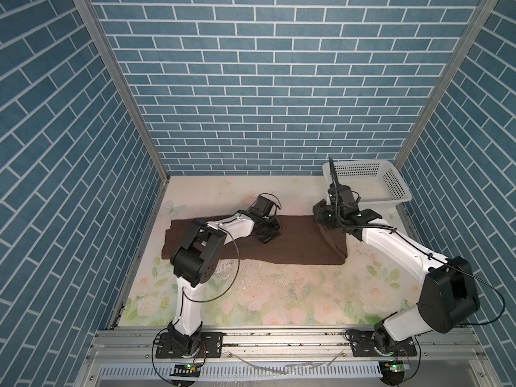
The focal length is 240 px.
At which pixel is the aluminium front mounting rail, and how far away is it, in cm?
(134, 344), 76.6 cm
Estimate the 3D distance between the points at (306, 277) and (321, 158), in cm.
58.9
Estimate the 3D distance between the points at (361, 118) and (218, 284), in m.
0.894
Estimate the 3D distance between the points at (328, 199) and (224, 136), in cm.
61.3
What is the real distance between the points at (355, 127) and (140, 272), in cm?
106.7
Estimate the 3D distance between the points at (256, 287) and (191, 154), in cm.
70.3
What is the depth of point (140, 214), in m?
1.044
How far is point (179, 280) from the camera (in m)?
0.569
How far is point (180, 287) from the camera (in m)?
0.576
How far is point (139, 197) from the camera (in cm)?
103.5
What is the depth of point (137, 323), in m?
0.797
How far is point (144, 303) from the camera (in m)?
0.837
